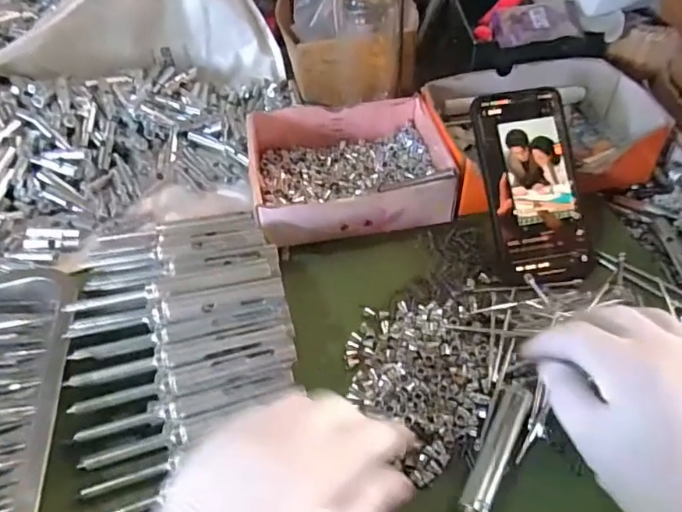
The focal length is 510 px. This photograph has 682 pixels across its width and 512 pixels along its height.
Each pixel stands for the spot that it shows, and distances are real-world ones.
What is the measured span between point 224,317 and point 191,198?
197 mm

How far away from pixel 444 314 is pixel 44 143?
0.446 metres

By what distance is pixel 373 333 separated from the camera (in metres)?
0.399

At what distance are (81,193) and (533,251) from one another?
1.420 feet

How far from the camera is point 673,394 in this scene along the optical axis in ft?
0.789

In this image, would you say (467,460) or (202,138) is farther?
(202,138)

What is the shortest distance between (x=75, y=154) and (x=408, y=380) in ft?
1.329

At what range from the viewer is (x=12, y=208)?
0.508m

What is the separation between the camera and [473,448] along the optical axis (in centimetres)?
33.5

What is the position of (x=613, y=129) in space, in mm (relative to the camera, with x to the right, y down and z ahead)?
(274, -127, 518)

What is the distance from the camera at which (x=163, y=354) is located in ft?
1.138

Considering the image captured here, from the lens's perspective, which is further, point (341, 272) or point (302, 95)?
point (302, 95)

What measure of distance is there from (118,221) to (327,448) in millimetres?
357

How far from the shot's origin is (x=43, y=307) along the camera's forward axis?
426 millimetres

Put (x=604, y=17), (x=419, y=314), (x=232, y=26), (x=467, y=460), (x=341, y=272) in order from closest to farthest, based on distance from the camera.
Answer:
(x=467, y=460)
(x=419, y=314)
(x=341, y=272)
(x=604, y=17)
(x=232, y=26)

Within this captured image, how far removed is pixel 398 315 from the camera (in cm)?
40.8

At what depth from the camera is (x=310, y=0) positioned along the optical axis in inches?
21.74

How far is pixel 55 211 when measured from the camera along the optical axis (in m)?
0.515

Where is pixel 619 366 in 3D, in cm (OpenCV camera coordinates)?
(14.2, 5.6, 26.1)

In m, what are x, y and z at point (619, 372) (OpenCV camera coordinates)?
(0.141, 0.059, 0.260)

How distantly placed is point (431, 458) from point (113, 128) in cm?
46.8

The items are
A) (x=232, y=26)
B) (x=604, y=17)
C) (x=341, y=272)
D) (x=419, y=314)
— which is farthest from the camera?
(x=232, y=26)
